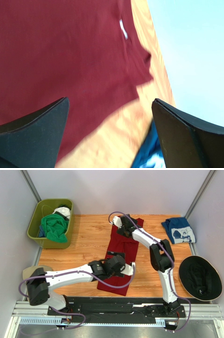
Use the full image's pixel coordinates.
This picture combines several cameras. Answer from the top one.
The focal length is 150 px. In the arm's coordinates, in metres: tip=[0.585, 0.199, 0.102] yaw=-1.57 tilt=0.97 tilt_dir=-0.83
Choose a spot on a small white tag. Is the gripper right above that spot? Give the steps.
Small white tag: at (122, 28)
Going straight down, the gripper lands at: (68, 85)
Error right in the picture ≈ 0.105 m
Error up in the picture ≈ 0.075 m
Picture right, in the arm's axes = (cos(yaw), sin(yaw)) = (cos(-1.57), sin(-1.57)) = (0.001, -1.000)
Picture up, in the arm's axes = (-sin(yaw), cos(yaw)) = (1.000, 0.001)
Move = error right × picture right + error up × picture up = 0.105 × (0.001, -1.000) + 0.075 × (1.000, 0.001) = (0.075, -0.105) m
Goal = tip + move = (0.585, 0.199) + (0.075, -0.105) = (0.660, 0.094) m
Distance to move = √(0.075² + (-0.105)²) = 0.129 m
Lined up (within 0.02 m)? 0.129 ≥ 0.02, so no
